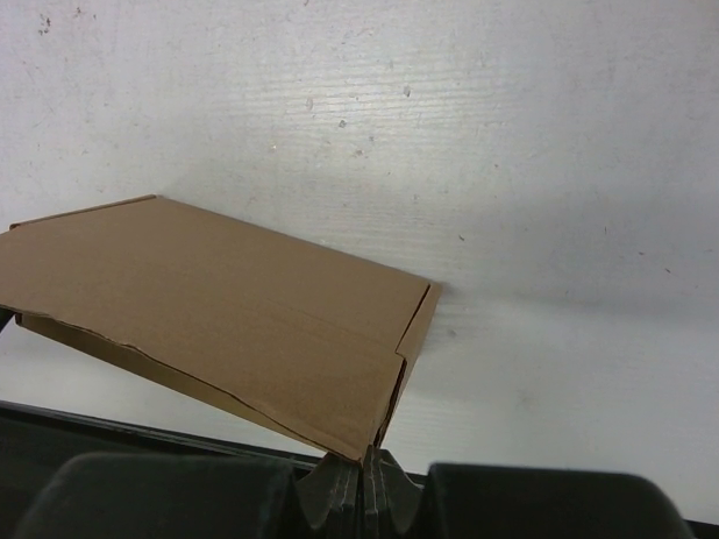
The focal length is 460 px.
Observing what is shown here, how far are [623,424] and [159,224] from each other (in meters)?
0.276

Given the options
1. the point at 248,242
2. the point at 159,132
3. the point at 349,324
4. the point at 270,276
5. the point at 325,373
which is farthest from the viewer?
the point at 159,132

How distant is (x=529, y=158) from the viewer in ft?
0.746

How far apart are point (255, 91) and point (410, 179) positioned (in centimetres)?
9.9

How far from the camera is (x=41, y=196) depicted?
12.00 inches

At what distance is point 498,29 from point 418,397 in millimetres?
204

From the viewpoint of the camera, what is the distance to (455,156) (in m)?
0.236

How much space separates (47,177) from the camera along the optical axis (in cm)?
30.0

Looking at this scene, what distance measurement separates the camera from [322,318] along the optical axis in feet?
0.659

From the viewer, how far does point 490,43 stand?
8.60 inches

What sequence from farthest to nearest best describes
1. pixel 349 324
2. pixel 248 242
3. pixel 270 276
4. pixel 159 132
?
pixel 159 132
pixel 248 242
pixel 270 276
pixel 349 324

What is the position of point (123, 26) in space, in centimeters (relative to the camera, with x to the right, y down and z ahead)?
(-13.6, -14.0, 26.0)

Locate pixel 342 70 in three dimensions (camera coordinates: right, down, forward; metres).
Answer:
(-0.009, -0.104, 0.238)

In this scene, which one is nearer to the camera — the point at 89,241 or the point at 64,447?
the point at 89,241

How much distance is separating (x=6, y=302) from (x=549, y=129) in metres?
0.242

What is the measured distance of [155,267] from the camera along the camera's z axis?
20.6 centimetres

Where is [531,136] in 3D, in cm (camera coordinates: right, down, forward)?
(8.5, -6.5, 22.5)

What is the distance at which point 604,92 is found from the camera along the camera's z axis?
21.2 centimetres

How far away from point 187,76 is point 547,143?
0.654 ft

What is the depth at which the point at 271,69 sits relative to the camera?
246mm

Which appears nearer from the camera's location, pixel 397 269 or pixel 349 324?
pixel 349 324

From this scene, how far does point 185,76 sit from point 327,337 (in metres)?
0.177

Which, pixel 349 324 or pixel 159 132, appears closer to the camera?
pixel 349 324
